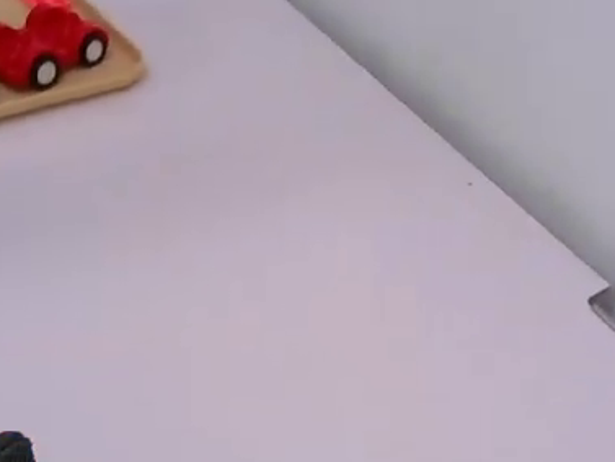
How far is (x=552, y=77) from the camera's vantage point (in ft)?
1.482

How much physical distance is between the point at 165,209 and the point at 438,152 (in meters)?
0.222

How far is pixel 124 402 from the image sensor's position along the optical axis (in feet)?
1.042

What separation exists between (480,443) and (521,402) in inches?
1.54

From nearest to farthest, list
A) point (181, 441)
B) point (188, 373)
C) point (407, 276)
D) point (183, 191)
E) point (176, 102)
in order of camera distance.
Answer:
1. point (181, 441)
2. point (188, 373)
3. point (407, 276)
4. point (183, 191)
5. point (176, 102)

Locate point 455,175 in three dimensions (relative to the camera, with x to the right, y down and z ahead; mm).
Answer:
(115, -43, 492)

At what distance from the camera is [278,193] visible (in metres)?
0.447

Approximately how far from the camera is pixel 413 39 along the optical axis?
0.563m

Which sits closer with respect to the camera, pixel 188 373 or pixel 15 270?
pixel 188 373

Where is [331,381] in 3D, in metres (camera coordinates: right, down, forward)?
(0.013, 0.080, 0.342)

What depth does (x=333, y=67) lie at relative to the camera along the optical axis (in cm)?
58.5

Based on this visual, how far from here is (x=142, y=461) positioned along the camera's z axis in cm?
29.8

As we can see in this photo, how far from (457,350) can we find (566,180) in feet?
0.580

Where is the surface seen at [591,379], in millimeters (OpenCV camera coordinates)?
(166, 87, 365)

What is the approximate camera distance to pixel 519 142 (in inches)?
19.35

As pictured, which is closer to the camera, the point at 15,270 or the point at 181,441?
the point at 181,441

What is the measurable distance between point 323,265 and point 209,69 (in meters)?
0.237

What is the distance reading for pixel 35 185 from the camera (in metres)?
0.420

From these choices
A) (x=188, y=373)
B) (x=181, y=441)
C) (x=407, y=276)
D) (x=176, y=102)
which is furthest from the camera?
(x=176, y=102)

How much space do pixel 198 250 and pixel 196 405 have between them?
0.352 feet

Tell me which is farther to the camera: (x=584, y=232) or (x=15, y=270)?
(x=584, y=232)

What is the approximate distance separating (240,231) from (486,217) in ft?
0.588

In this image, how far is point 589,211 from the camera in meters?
0.453
